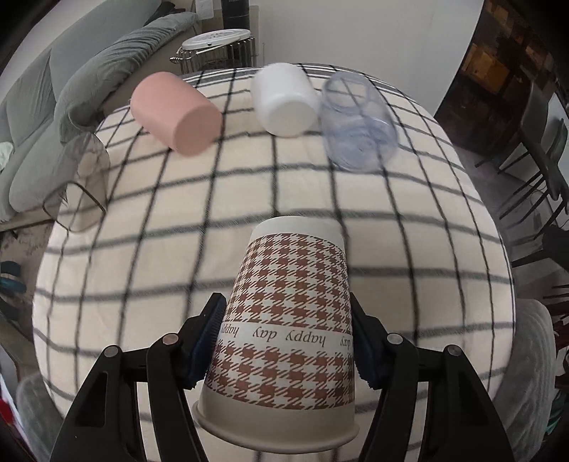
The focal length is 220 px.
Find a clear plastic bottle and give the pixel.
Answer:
(357, 122)

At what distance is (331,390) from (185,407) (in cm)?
4.8

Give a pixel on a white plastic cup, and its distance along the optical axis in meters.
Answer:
[285, 99], 0.167 meters

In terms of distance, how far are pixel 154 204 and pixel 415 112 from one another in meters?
0.392

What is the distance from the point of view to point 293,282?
0.082 meters

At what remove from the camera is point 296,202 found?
0.595 ft

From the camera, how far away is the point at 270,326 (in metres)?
0.071

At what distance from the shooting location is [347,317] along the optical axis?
8.2 centimetres

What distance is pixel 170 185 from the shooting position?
0.187m

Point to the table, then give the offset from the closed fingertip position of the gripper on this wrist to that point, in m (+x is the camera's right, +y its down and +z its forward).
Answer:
(142, 277), offset (-0.112, -0.005, 0.020)

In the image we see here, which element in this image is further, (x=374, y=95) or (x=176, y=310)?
(x=374, y=95)

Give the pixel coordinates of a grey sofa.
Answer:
[57,96]

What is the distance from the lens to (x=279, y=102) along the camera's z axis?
6.62 inches

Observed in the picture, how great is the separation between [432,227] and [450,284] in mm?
58

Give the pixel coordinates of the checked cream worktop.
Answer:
(149, 220)

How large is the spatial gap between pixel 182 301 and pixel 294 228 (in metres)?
0.103

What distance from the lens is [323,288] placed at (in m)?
0.083

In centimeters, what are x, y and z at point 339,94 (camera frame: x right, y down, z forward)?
(5.8, -14.4, 17.2)

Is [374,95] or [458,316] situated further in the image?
[374,95]

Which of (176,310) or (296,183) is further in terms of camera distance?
(296,183)

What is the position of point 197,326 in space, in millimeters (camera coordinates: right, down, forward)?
(-33, 34, 79)

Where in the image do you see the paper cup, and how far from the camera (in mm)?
[288,327], 70 mm

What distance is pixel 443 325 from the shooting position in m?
0.137
